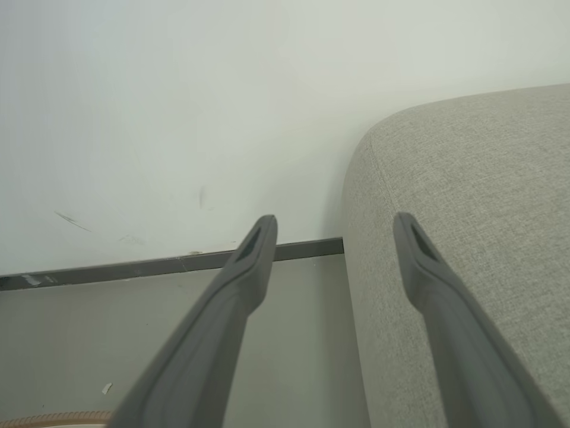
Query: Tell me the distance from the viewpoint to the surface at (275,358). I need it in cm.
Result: 47.4
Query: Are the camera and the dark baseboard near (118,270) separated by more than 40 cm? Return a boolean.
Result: true
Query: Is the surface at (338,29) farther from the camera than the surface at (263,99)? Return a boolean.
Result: false
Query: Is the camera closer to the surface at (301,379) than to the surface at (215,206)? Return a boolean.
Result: true
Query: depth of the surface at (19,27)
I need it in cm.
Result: 35.4
